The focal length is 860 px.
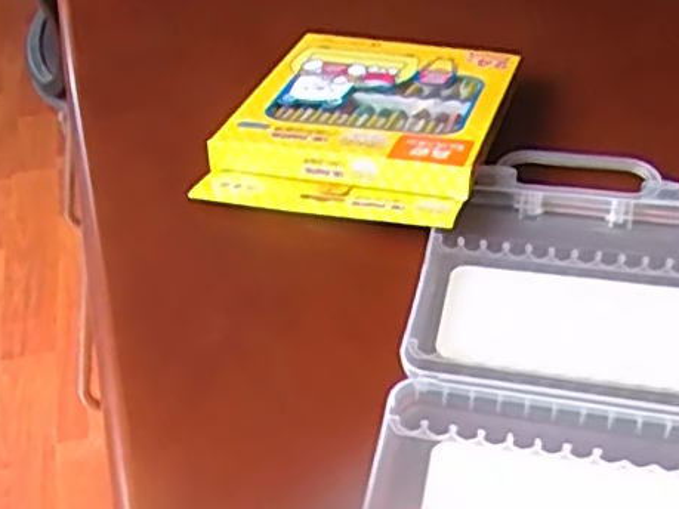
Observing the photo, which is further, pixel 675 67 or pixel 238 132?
pixel 675 67

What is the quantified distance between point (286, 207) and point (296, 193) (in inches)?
0.42

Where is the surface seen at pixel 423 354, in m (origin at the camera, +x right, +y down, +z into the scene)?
(0.040, 0.048, 0.412)

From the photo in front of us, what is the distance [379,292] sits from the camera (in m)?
0.436

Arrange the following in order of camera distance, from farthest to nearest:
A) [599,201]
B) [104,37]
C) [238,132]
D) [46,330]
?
[46,330], [104,37], [238,132], [599,201]

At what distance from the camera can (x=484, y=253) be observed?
0.466 metres

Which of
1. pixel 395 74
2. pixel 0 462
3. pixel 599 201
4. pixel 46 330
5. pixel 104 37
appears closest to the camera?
pixel 599 201

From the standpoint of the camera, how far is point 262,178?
526 millimetres

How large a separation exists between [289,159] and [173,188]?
0.071m

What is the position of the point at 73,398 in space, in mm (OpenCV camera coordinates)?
(-396, 215, 1298)

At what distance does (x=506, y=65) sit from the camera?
0.593 metres

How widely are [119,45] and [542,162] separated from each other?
483mm

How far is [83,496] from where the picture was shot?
1.201 meters

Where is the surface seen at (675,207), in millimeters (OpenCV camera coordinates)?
(189, -26, 479)

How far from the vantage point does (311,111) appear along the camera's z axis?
0.559m

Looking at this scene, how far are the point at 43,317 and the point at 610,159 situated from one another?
1.071 m

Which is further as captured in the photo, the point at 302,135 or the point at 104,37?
the point at 104,37

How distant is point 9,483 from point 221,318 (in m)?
0.890

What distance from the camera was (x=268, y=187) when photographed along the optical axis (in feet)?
1.718

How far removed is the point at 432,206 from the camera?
48.5cm

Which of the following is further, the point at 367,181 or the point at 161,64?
the point at 161,64

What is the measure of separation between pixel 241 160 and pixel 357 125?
0.075 meters

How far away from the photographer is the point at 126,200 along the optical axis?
1.633 feet
